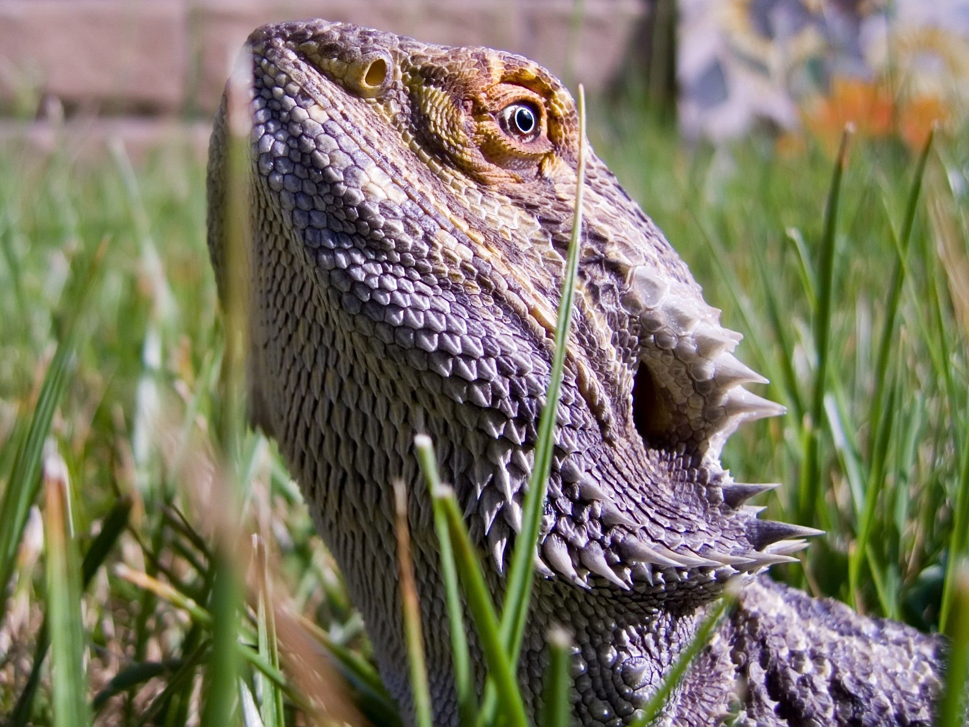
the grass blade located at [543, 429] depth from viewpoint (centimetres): 9.1
